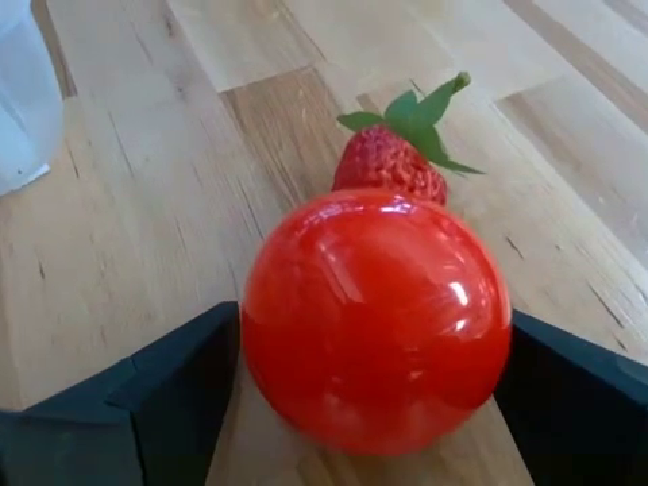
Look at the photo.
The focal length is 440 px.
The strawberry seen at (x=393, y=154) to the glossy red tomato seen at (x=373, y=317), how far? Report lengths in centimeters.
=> I get 5.0 cm.
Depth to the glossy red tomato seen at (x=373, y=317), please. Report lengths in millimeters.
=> It's about 71 mm away.
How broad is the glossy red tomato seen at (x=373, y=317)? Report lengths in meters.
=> 0.050 m
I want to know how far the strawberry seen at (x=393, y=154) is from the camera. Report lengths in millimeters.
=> That's 107 mm.
